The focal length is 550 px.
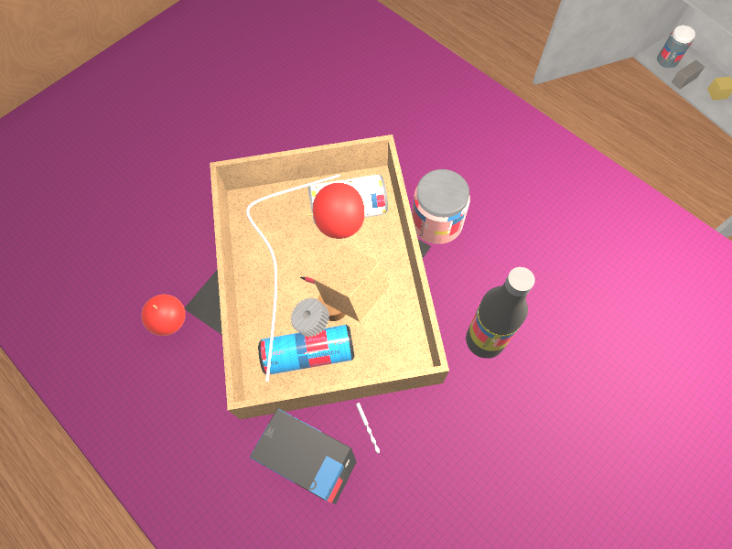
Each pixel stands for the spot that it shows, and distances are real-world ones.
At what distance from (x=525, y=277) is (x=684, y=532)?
424 mm

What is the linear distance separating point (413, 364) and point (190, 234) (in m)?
0.427

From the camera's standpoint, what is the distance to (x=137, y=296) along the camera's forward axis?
883 mm

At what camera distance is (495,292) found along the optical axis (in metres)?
0.693

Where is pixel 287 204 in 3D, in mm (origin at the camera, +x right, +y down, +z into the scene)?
(-133, -119, 943)

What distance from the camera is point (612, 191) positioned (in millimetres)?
944

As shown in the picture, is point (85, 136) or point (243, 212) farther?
point (85, 136)

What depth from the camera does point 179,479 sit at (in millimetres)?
771

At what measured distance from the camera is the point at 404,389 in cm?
80.9

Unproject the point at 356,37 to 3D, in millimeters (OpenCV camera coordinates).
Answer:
(-19, -469, 1099)

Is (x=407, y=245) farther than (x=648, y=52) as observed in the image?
No

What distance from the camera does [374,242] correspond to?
0.911 meters

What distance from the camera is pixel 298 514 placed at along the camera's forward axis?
29.50 inches

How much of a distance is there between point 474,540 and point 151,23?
1110 mm

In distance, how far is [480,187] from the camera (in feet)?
3.128

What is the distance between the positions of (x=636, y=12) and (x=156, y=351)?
1697 mm
